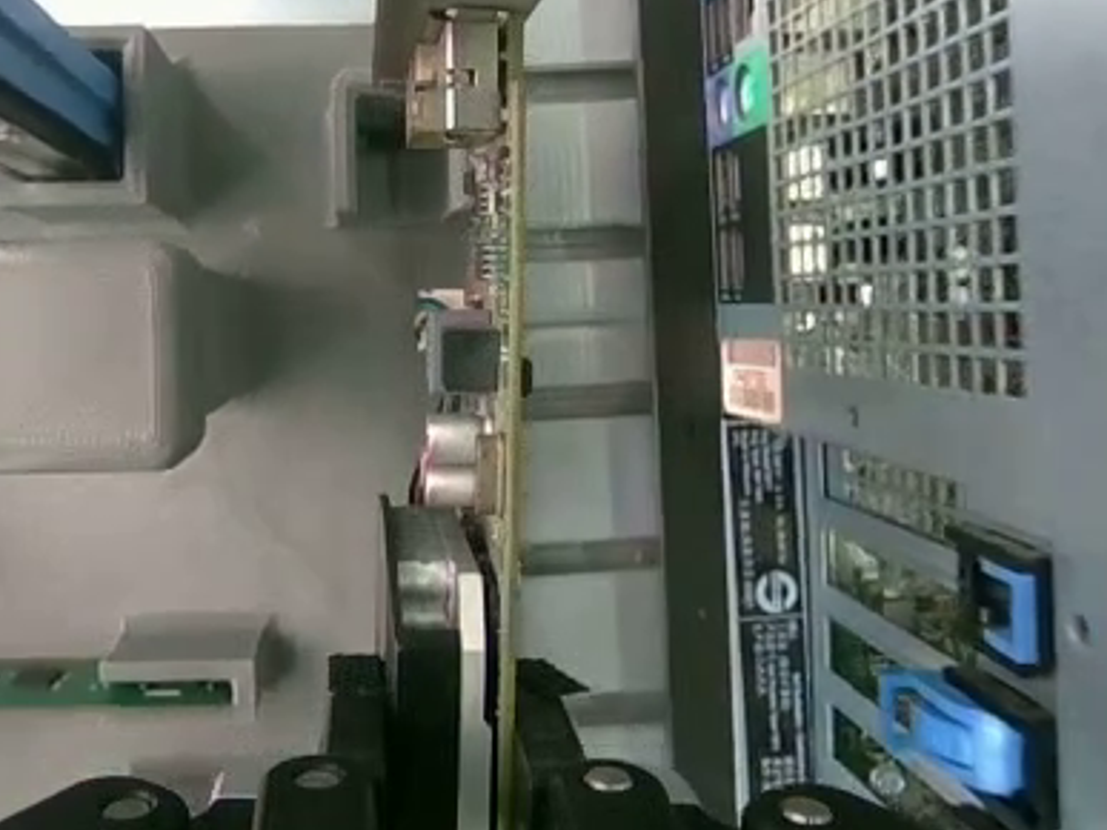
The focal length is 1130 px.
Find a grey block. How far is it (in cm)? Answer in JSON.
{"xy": [92, 344], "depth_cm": 14.0}
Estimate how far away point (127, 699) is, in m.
0.257
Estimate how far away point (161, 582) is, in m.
0.284
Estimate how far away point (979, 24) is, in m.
0.150
